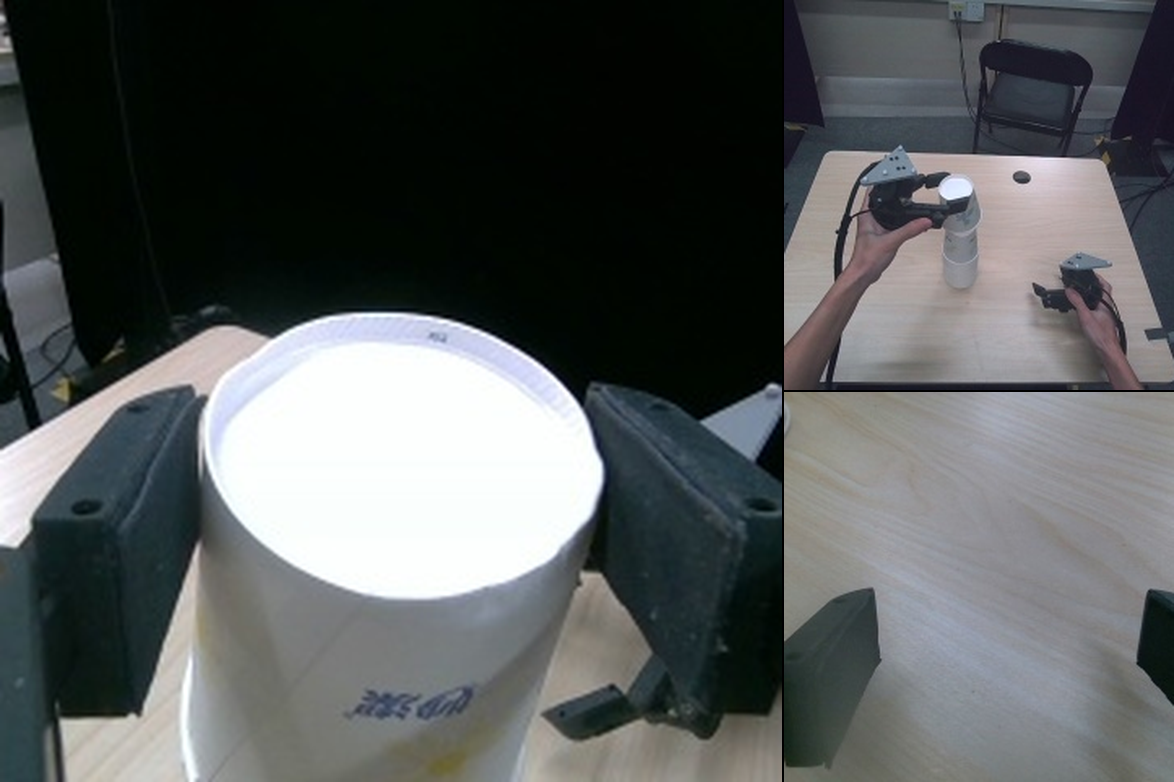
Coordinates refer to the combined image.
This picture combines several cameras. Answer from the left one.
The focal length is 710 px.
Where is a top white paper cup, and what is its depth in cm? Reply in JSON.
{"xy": [398, 539], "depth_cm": 8.4}
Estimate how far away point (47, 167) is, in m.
1.374
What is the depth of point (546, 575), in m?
0.083
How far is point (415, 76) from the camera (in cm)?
99.9
